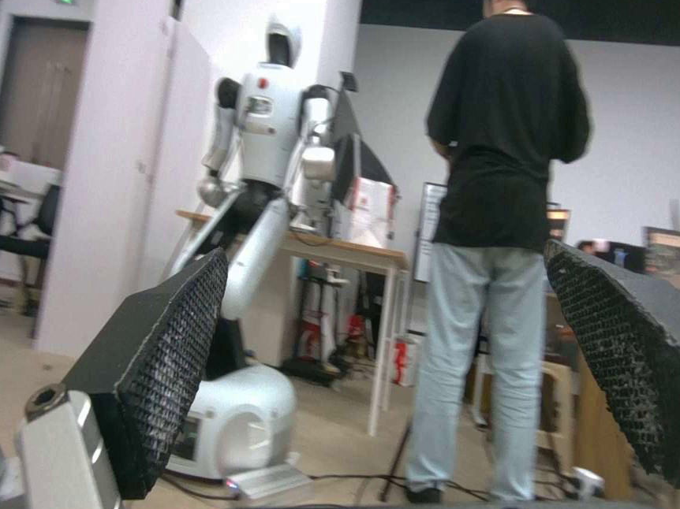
How far away does the spot at pixel (254, 496) sit from the point where this was shot? Tell me briefly. 1.03 metres or so.
depth of the spot at pixel (260, 184)
Tell me briefly. It's about 1.45 metres away.
So how far away from us is the spot at pixel (354, 30) in this picture? Tell me briefly. About 3.41 metres from the camera.
the camera and the spot at pixel (554, 425) more than 1.4 metres apart? yes
Is it the case that the spot at pixel (274, 320) lies farther from the camera than the spot at pixel (633, 169)? no
Is the gap between the camera and the spot at pixel (364, 389) smaller than 1 metre? no
Now find how far the spot at pixel (633, 169) is from the spot at pixel (274, 320). Tell me briefly. Just about 3.58 metres.
